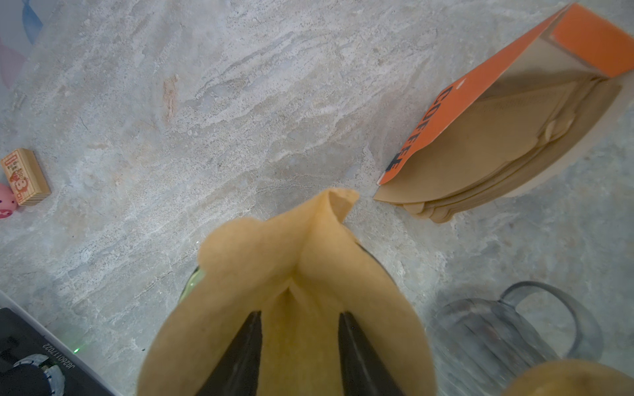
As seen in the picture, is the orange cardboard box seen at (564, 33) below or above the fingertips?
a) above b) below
a) above

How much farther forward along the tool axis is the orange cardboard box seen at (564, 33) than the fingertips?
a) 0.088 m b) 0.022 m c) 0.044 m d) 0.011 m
a) 0.088 m

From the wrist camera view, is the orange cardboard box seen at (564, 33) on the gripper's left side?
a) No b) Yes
a) No

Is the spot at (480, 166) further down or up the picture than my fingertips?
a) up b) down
a) up

